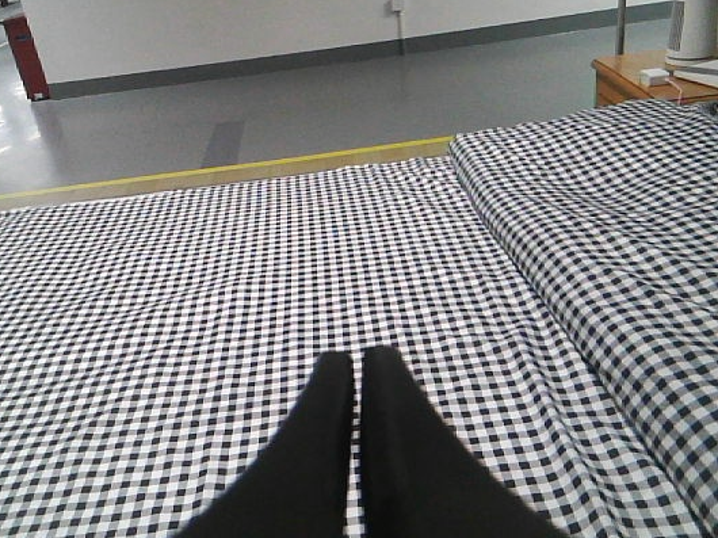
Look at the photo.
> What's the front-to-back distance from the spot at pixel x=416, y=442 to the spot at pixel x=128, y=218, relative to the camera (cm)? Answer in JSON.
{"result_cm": 127.1}
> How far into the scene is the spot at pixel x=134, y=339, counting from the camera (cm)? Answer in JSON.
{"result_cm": 96.6}
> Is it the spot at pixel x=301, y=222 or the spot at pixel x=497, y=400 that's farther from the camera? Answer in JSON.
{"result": "spot at pixel x=301, y=222"}
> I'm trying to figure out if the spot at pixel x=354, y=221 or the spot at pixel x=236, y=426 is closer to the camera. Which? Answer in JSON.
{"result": "spot at pixel x=236, y=426"}
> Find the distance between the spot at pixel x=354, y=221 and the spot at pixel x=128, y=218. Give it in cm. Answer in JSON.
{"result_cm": 48.0}
